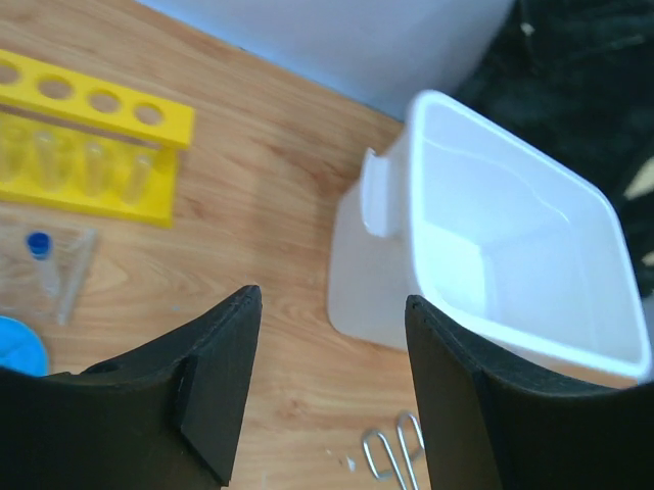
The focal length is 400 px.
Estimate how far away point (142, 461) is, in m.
0.064
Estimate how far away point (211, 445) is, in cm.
9.3
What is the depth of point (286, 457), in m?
0.370
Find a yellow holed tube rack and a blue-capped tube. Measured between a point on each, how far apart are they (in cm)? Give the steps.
Yellow holed tube rack: pixel (92, 112), depth ≈ 29.6 cm
Blue-capped tube: pixel (49, 263), depth ≈ 32.6 cm
Difference in the image plane ≈ 12.7 cm
Depth difference = 32.6 − 29.6 = 3.0 cm
Total distance = √(difference in the image plane² + depth difference²) = √(12.7² + 3.0²) = 13.0 cm
